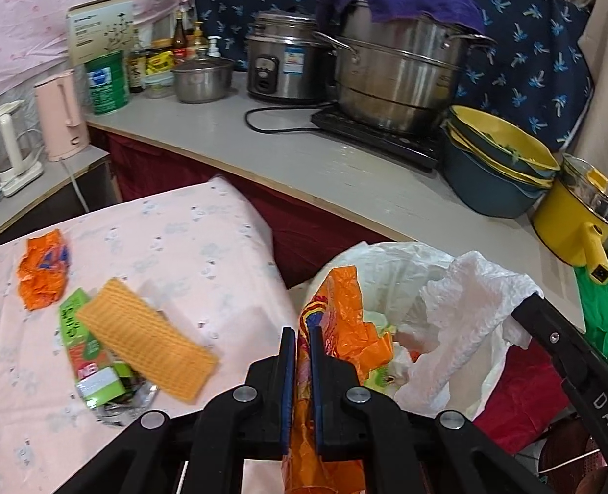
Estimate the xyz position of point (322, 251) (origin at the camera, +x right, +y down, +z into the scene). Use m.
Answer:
(0.041, 0.009, 0.658)

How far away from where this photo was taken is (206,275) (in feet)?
1.172

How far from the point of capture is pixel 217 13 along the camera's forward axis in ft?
3.008

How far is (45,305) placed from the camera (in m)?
0.289

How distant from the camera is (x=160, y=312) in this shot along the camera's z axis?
1.032 feet

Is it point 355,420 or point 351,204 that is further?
point 351,204

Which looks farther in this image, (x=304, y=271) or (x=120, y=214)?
(x=304, y=271)

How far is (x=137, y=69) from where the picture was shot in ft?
2.647

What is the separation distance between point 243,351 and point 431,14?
1.862 feet

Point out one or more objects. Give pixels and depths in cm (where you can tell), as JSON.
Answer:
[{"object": "orange wrapper", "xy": [304, 449], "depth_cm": 7.9}, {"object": "yellow cloth", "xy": [145, 341], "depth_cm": 24.3}, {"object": "white paper towel", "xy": [473, 305]}, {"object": "bin bag", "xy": [378, 261], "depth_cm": 41.2}, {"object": "pink tablecloth", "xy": [203, 251], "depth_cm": 38.6}, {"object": "green carton", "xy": [91, 351], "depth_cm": 21.4}]

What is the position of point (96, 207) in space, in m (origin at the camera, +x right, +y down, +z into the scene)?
(-0.575, -0.114, 0.690)

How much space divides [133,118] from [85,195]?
24.5 centimetres

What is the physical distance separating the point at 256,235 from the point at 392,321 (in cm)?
25.8

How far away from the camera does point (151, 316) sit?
25.8cm

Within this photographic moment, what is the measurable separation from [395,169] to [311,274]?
0.317 m

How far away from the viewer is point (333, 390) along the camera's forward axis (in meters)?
0.082

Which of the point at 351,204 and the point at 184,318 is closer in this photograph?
the point at 184,318

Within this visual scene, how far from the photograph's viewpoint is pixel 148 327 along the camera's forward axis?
252mm
